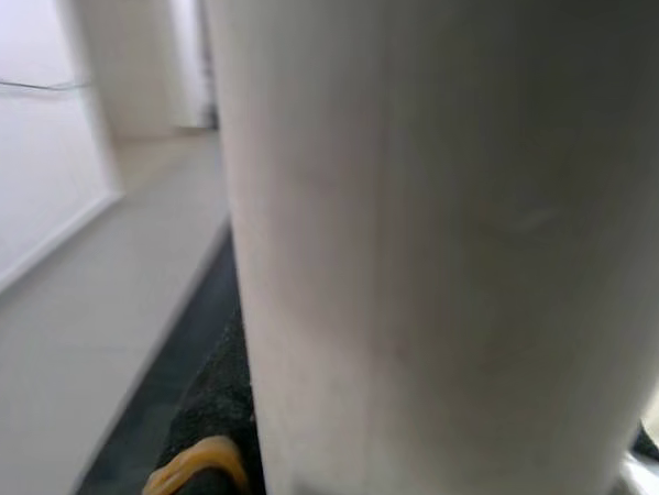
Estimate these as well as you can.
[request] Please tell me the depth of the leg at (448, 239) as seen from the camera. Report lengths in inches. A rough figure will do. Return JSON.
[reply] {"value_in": 2}
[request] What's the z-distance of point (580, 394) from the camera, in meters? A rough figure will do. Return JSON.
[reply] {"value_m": 0.05}
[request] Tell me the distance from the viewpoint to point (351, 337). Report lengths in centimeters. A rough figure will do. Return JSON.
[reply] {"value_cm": 5}
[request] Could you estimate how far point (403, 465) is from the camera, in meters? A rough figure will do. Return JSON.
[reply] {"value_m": 0.06}
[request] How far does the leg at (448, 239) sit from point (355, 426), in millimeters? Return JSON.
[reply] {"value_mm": 28}
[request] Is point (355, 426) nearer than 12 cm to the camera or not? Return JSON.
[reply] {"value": true}
